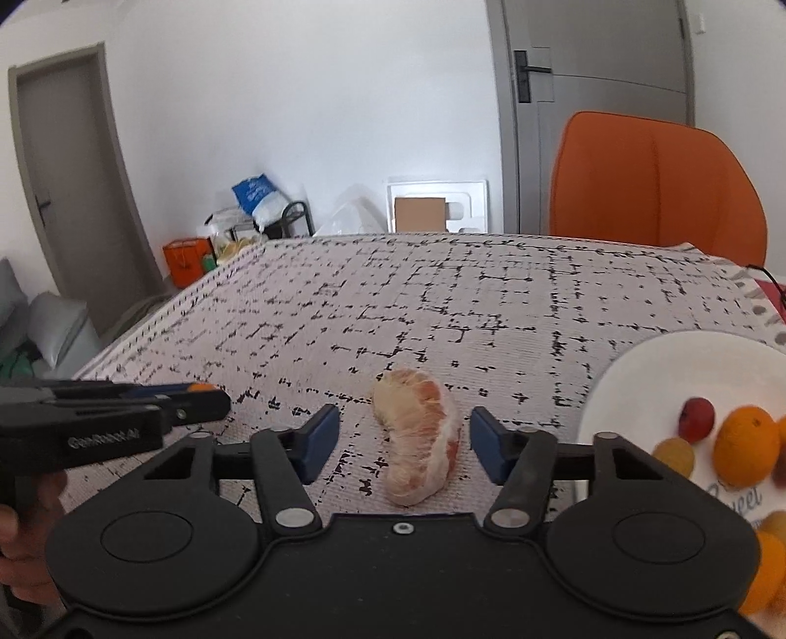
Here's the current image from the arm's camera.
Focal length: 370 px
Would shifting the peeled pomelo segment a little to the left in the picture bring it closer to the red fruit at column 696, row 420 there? no
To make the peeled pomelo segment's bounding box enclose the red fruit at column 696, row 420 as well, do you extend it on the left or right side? right
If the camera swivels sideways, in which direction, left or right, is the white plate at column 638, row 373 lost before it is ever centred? left
